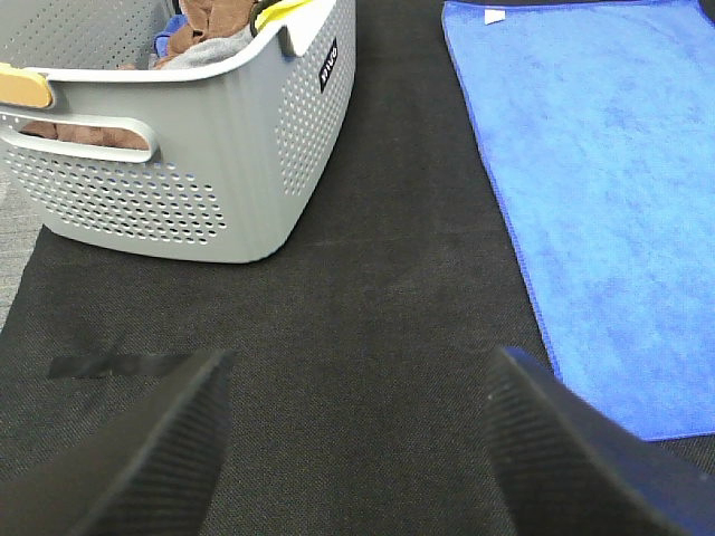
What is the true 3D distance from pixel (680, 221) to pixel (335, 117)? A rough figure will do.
Straight line: 320 mm.
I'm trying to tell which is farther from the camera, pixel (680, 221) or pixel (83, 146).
pixel (680, 221)
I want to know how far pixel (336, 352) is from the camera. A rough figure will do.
That's 407 mm.
